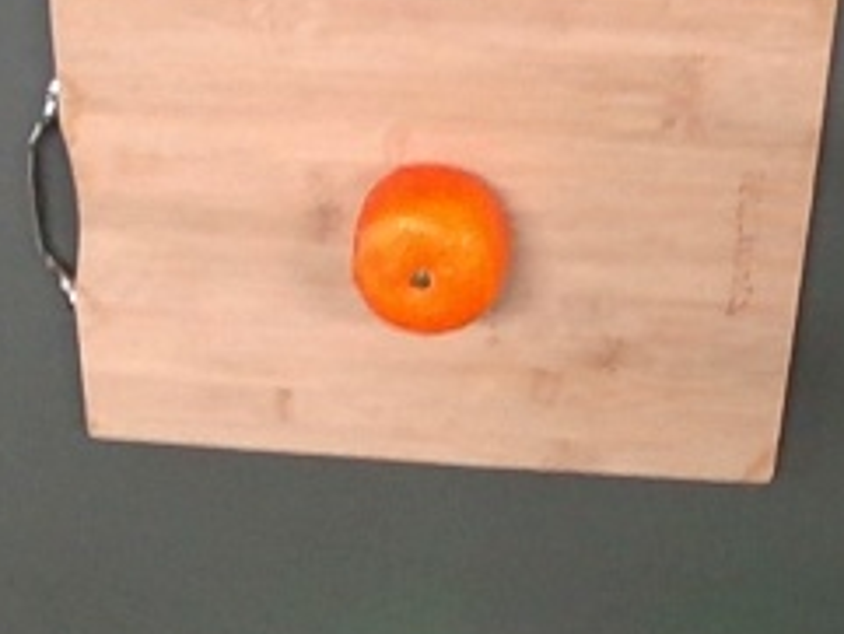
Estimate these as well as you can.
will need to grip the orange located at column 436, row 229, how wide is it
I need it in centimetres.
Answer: 6.3
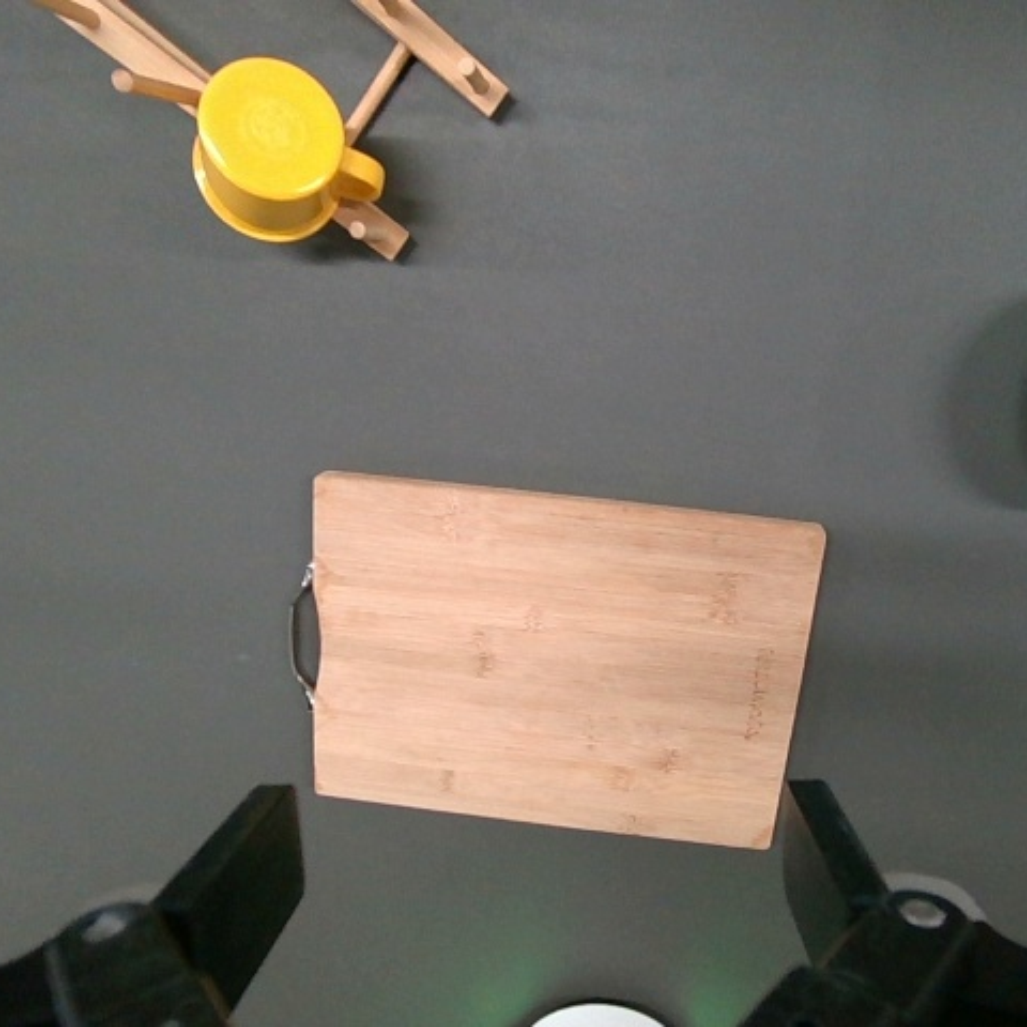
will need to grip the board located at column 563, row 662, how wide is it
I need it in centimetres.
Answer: 32.4
